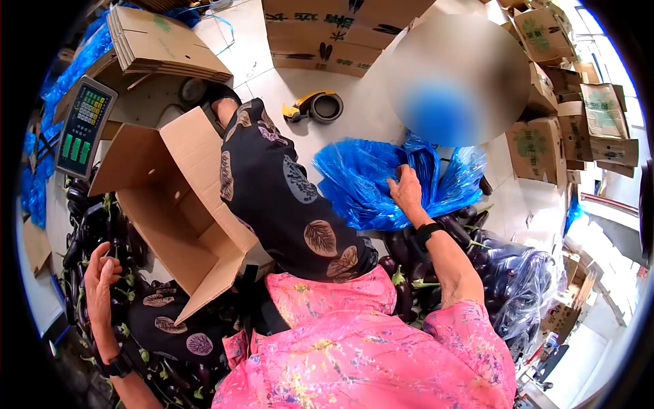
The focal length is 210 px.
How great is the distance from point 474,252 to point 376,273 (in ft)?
1.729

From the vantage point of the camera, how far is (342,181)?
0.581 m

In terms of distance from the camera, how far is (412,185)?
0.473 metres

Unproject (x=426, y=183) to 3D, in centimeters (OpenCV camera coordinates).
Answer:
(27.6, -8.6, 59.5)

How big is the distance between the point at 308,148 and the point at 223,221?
370 millimetres

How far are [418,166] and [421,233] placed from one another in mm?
254

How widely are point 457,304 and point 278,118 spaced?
0.632 m

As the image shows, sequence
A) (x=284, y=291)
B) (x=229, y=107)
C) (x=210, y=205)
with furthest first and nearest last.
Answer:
(x=229, y=107), (x=284, y=291), (x=210, y=205)

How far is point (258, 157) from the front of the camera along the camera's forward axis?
200mm

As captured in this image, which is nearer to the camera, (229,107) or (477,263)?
(229,107)

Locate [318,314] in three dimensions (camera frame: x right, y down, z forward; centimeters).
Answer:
(-2.8, 16.6, 30.7)

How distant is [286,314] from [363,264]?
0.162 meters

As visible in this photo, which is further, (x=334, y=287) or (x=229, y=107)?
(x=229, y=107)

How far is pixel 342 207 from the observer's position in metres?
0.634

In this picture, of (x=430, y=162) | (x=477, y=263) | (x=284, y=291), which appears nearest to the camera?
(x=284, y=291)

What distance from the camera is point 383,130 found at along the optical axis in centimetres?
62.9

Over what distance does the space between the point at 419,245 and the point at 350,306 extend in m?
0.208

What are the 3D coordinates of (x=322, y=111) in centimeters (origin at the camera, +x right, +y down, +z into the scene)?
(-3.9, -28.8, 55.5)

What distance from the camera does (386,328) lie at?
0.692 feet

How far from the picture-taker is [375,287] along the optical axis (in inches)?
14.36

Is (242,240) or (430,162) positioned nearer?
(242,240)

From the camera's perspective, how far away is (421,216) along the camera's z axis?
42.5 cm

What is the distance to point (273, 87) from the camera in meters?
0.546
